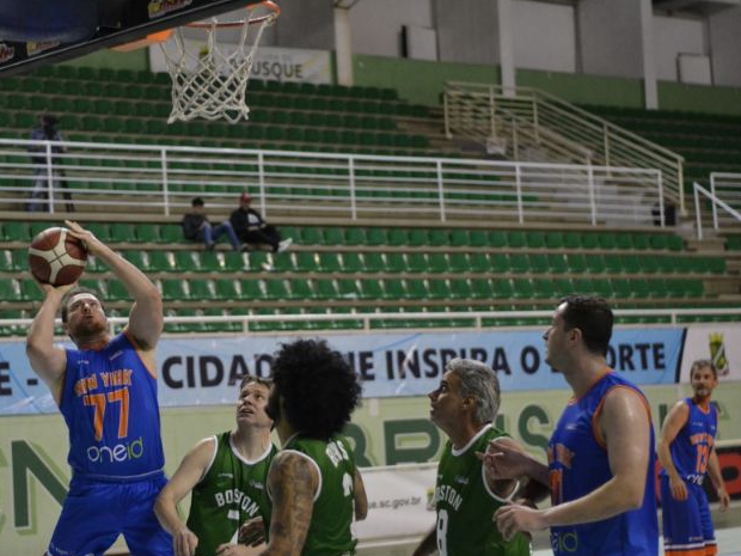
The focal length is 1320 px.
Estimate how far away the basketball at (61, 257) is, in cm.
659.8
